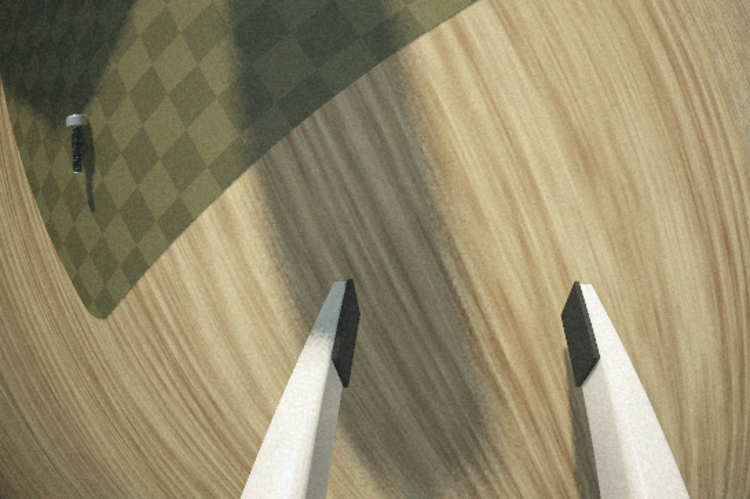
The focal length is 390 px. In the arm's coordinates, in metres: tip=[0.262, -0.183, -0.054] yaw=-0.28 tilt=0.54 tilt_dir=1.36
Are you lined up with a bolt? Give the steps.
Bolt: at (77, 138)
Where the gripper would land: (463, 286)
Error right in the picture ≈ -0.173 m
Error up in the picture ≈ 0.060 m
Picture right, in the arm's axes = (cos(yaw), sin(yaw)) = (cos(-0.28), sin(-0.28)) = (0.961, -0.276)
Picture up, in the arm's axes = (-sin(yaw), cos(yaw)) = (0.276, 0.961)
Move = error right * picture right + error up * picture up = -0.173 * (0.961, -0.276) + 0.060 * (0.276, 0.961) = (-0.150, 0.105) m
Goal = tip + move = (0.262, -0.183) + (-0.150, 0.105) = (0.112, -0.078) m
Length of the move = sqrt((-0.150)^2 + 0.105^2) = 0.183 m
Lined up (within 0.02 m)? 0.183 >= 0.02, so no
